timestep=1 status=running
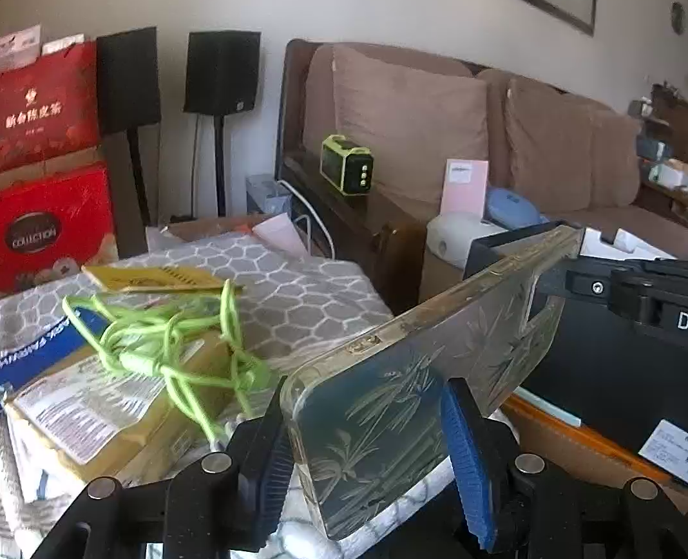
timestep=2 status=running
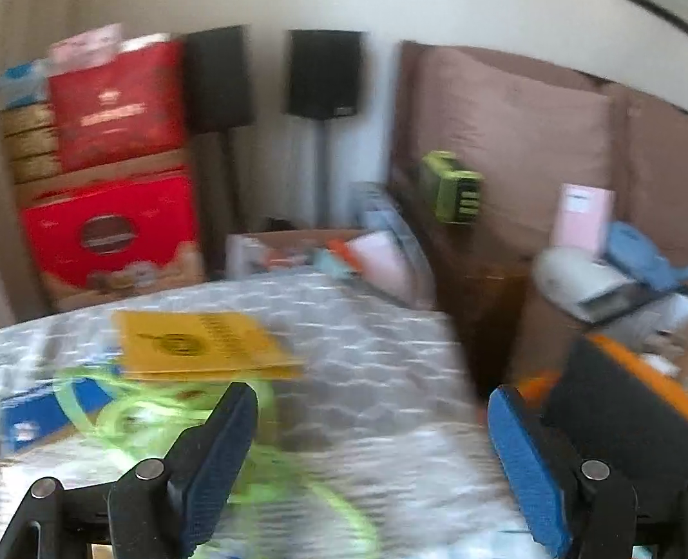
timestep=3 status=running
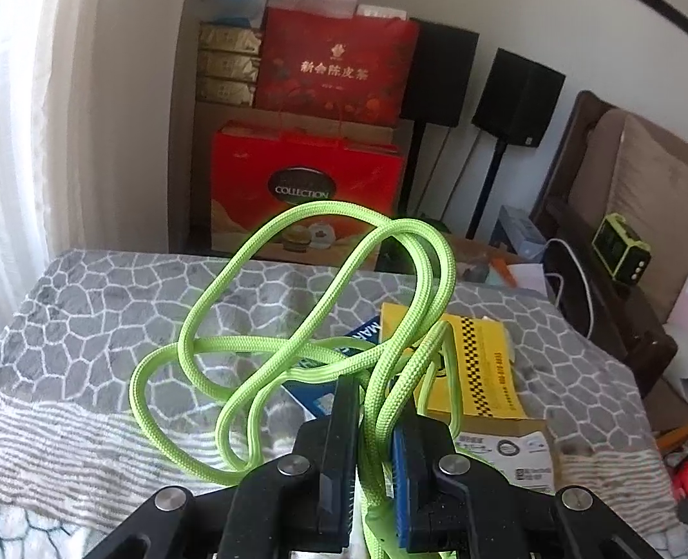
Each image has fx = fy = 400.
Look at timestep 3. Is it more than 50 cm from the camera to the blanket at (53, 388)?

nope

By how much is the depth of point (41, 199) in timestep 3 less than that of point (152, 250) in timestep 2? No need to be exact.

33 cm

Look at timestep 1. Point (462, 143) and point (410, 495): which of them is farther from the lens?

point (462, 143)

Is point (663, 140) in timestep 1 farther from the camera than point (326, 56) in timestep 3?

yep

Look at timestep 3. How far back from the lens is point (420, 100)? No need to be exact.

76 cm

